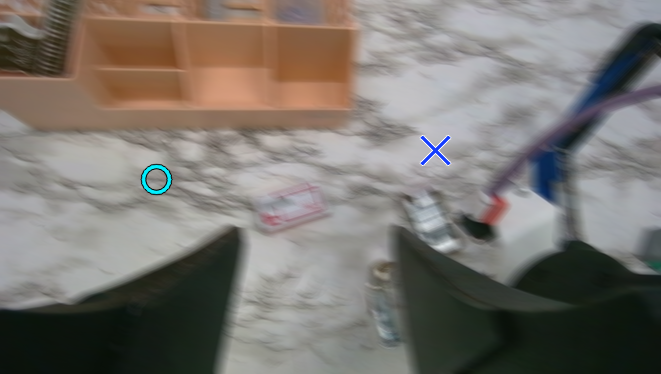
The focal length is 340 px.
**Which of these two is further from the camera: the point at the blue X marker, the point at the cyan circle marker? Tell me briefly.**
I'd go with the point at the blue X marker.

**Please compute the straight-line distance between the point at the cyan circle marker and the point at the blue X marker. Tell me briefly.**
My estimate is 12.2 in.

